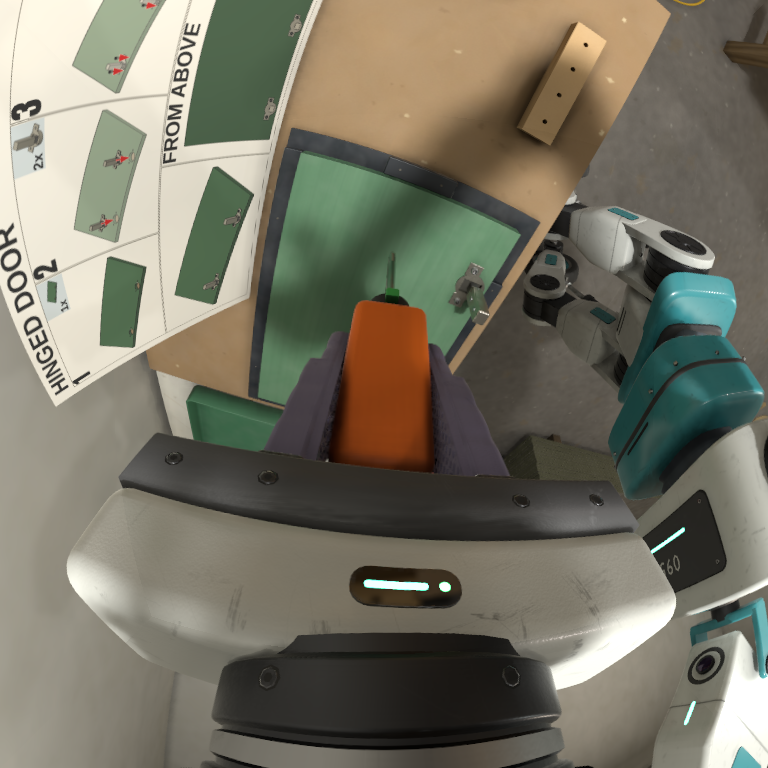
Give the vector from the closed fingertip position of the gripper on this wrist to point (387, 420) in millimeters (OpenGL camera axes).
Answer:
(1, -32, 71)

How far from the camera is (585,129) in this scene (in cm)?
26.0

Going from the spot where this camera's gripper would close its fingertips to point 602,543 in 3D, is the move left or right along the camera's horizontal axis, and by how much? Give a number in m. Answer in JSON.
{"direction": "right", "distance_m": 0.049}

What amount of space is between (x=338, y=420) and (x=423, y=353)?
0.190ft

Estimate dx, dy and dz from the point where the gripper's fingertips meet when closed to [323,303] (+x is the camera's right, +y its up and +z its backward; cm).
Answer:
(-8.0, 8.9, -23.2)

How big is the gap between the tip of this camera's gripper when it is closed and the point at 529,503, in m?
0.15

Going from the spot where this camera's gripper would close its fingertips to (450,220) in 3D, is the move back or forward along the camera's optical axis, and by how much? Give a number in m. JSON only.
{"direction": "forward", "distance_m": 0.139}

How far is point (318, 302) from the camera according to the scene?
0.44 metres

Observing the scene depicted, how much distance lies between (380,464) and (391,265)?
185 millimetres

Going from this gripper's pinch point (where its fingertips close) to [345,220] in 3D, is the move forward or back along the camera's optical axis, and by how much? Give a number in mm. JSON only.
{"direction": "forward", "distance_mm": 147}

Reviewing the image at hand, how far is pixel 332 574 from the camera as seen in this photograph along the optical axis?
51mm

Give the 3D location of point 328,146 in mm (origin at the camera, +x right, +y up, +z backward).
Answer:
(-60, 256, -306)

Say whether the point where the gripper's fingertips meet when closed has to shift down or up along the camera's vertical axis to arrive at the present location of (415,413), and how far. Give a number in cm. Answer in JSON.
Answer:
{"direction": "down", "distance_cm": 2.9}

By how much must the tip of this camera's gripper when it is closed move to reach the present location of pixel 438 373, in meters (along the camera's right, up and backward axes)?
(0.026, -0.012, 0.043)

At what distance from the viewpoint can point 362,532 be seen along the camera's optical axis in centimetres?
6.3

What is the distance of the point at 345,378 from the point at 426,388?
0.04m

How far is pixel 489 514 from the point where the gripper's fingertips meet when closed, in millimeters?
147

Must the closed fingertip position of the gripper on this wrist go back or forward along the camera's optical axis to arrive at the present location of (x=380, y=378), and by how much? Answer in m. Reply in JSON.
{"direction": "back", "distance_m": 0.056}

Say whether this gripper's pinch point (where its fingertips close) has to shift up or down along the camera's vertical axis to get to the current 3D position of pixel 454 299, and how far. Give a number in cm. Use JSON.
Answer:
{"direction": "up", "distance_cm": 9.0}

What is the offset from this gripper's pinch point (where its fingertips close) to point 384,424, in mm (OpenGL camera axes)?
(0, -33, 72)
